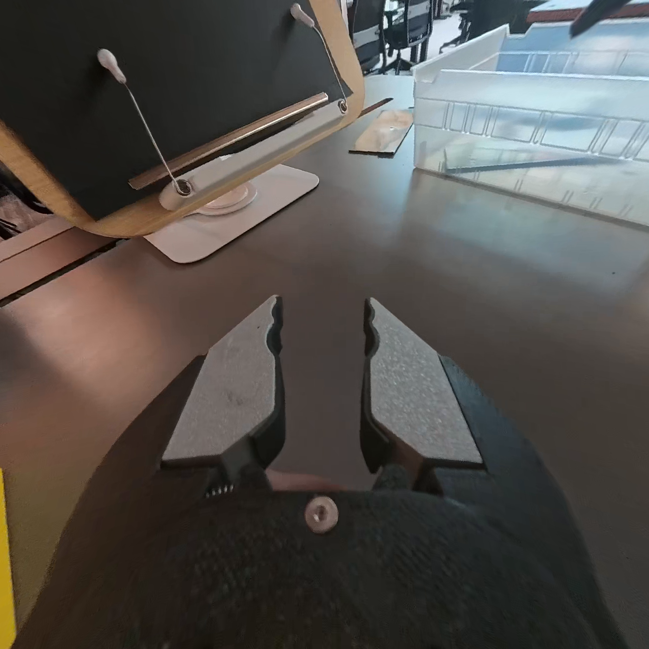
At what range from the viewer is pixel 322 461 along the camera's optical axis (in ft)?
0.535

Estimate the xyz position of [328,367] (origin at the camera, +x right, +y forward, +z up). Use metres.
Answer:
(0.003, 0.201, -0.032)

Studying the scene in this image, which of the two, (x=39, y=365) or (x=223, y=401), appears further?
(x=39, y=365)

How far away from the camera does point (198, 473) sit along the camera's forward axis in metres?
0.060

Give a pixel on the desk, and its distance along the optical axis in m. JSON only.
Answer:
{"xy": [403, 263], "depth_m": 0.258}

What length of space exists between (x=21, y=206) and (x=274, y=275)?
3.459m

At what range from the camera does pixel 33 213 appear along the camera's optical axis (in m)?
2.238

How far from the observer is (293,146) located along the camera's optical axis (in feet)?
0.850

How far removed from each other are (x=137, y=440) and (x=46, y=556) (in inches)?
6.69

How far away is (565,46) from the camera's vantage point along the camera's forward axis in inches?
13.26

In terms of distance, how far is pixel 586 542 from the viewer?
12.6 cm

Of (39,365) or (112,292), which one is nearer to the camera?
(39,365)

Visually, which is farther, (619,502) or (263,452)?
(619,502)

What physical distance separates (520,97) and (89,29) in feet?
1.108

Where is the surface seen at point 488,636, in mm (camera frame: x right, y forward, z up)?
(23, 38, -43)

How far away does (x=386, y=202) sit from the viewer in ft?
1.070

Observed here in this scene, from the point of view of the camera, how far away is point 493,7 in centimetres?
137.3

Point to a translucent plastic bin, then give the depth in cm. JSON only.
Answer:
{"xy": [544, 116], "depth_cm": 24.2}

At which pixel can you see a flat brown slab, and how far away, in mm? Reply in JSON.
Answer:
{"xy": [383, 131], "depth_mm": 458}

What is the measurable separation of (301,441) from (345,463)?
0.101ft
